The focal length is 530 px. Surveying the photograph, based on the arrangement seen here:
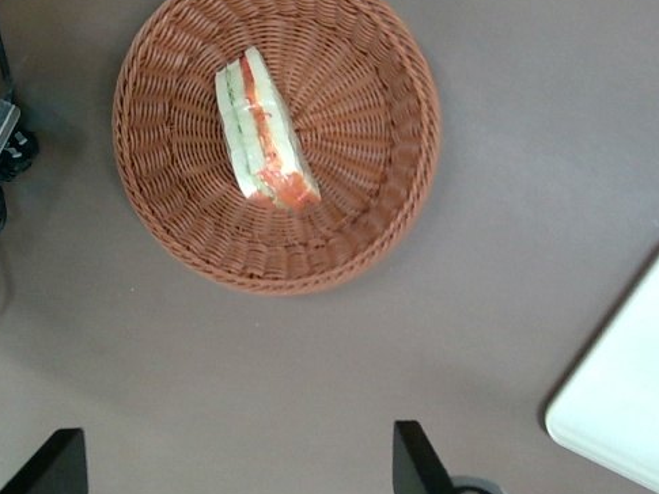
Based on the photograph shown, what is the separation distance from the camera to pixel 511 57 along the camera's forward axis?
19.58 inches

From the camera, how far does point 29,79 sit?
1.687 ft

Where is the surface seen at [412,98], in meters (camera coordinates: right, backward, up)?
(0.073, -0.467, 0.132)

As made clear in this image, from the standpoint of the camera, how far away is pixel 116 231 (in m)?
0.552

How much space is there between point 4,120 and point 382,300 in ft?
1.296

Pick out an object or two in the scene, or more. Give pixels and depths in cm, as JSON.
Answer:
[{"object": "sandwich", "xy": [264, 130], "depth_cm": 42.0}]

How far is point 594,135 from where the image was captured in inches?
20.23

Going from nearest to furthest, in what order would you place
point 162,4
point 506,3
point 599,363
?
point 162,4 → point 506,3 → point 599,363

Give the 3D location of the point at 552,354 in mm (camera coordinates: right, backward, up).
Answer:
(241, -574, -117)

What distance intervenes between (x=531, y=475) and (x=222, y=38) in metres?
0.584

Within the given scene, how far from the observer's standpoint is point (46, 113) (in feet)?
1.713

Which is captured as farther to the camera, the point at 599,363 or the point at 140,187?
the point at 599,363

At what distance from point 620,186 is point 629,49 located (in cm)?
12.8

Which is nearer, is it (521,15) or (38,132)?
(521,15)

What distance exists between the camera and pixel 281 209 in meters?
0.528

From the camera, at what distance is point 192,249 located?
50.4 cm

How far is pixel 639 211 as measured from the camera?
1.742ft

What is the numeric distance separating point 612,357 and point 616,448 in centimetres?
11.6
